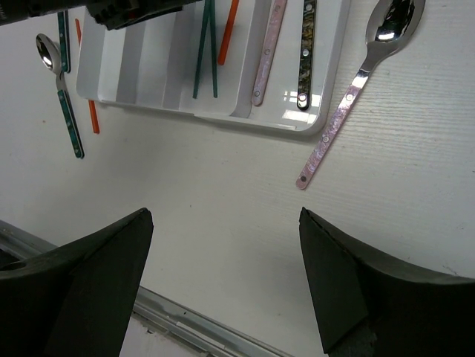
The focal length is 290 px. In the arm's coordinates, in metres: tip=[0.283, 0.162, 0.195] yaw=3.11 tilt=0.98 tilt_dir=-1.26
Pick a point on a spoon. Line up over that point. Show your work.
Spoon: pixel (395, 18)
Going straight down, the gripper lands at: (305, 200)
Offset right in the picture ~ 0.084 m
Offset up in the picture ~ 0.164 m
Picture right, in the arm's axes = (cos(yaw), sin(yaw)) = (cos(3.11), sin(3.11)) = (-1.000, 0.032)
Picture up, in the arm's axes = (-sin(yaw), cos(yaw)) = (-0.032, -1.000)
Move = offset right * picture right + offset up * picture up = 0.084 * (-1.000, 0.032) + 0.164 * (-0.032, -1.000) = (-0.089, -0.161) m
Target = tip + move = (0.283, 0.162) + (-0.089, -0.161) = (0.194, 0.001) m
Length of the move = sqrt((-0.089)**2 + (-0.161)**2) = 0.184 m
Lined up before the move (within 0.02 m)? 0.184 >= 0.02, so no
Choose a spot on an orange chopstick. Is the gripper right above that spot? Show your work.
Orange chopstick: pixel (226, 37)
Going straight down, the gripper lands at: (305, 200)
Offset right in the picture ~ -0.090 m
Offset up in the picture ~ 0.188 m
Picture right, in the arm's axes = (cos(yaw), sin(yaw)) = (cos(3.11), sin(3.11)) = (-1.000, 0.032)
Picture up, in the arm's axes = (-sin(yaw), cos(yaw)) = (-0.032, -1.000)
Move = offset right * picture right + offset up * picture up = -0.090 * (-1.000, 0.032) + 0.188 * (-0.032, -1.000) = (0.084, -0.191) m
Target = tip + move = (0.283, 0.162) + (0.084, -0.191) = (0.367, -0.029) m
Length of the move = sqrt(0.084**2 + (-0.191)**2) = 0.209 m
Lined up (within 0.02 m)? 0.209 >= 0.02, so no
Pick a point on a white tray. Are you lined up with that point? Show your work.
White tray: pixel (141, 66)
Going straight down, the gripper lands at: (305, 200)
Offset right in the picture ~ -0.226 m
Offset up in the picture ~ 0.178 m
Picture right, in the arm's axes = (cos(yaw), sin(yaw)) = (cos(3.11), sin(3.11)) = (-1.000, 0.032)
Picture up, in the arm's axes = (-sin(yaw), cos(yaw)) = (-0.032, -1.000)
Move = offset right * picture right + offset up * picture up = -0.226 * (-1.000, 0.032) + 0.178 * (-0.032, -1.000) = (0.220, -0.185) m
Target = tip + move = (0.283, 0.162) + (0.220, -0.185) = (0.503, -0.023) m
Length of the move = sqrt(0.220**2 + (-0.185)**2) = 0.287 m
Lined up (within 0.02 m)? 0.287 >= 0.02, so no
